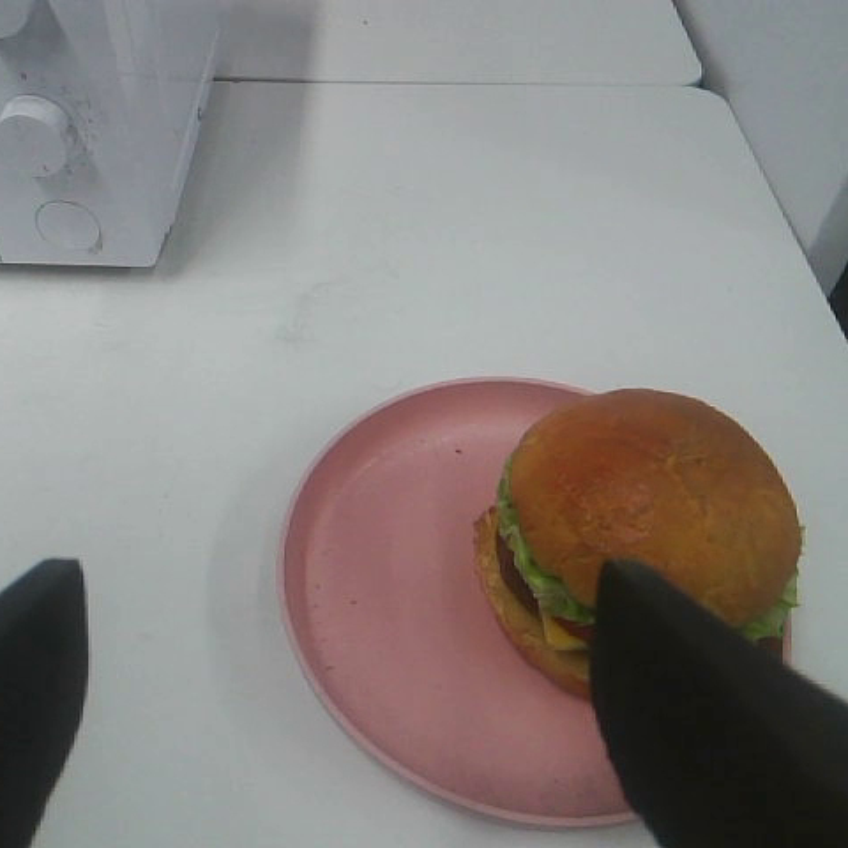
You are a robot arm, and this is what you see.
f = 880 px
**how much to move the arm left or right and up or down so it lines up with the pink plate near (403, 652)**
Right: 1.2 inches, down: 6.5 inches

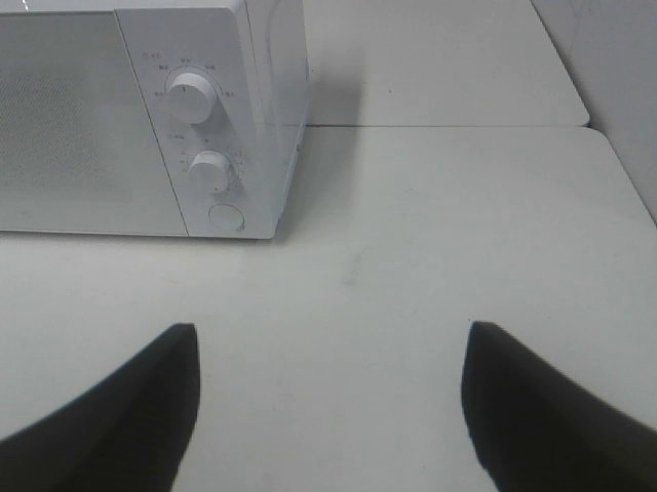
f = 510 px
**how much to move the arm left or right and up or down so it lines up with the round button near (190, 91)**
Left: 4.1 inches, up: 1.0 inches

